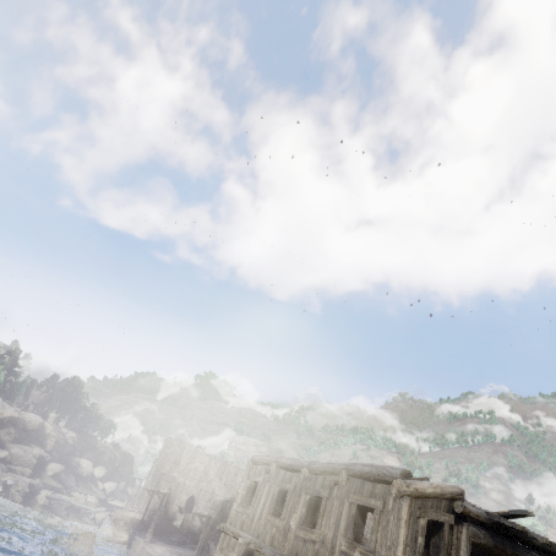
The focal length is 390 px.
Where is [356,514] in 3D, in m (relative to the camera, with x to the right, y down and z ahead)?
(2.22, 6.66, 10.45)

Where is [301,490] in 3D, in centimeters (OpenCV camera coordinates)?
(86, 738, 1300)

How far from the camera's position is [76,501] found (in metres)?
58.1

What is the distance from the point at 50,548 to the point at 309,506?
3484 cm

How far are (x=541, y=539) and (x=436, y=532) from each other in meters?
2.87

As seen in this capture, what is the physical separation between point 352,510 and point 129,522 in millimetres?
52979

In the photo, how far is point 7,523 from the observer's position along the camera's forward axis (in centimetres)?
4035

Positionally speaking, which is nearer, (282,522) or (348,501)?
(348,501)

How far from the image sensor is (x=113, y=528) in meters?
50.1

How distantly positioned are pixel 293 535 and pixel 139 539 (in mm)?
36810

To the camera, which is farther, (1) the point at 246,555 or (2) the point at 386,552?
(1) the point at 246,555

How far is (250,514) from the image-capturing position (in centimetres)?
1465

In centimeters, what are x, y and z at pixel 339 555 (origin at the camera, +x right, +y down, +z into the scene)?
(171, 762, 1019)

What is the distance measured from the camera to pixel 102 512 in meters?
60.0

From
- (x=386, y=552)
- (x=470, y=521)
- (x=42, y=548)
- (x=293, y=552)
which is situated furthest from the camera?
(x=42, y=548)

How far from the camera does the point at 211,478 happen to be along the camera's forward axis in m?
72.2

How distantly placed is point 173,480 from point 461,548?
61.4 meters

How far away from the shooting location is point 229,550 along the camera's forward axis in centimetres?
1447

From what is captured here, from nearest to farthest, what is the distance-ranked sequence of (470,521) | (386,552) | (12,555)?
(386,552)
(470,521)
(12,555)

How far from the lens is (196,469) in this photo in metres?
71.9

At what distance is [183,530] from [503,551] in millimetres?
54772

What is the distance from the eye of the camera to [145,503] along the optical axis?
62.5 m

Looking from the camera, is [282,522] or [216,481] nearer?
[282,522]
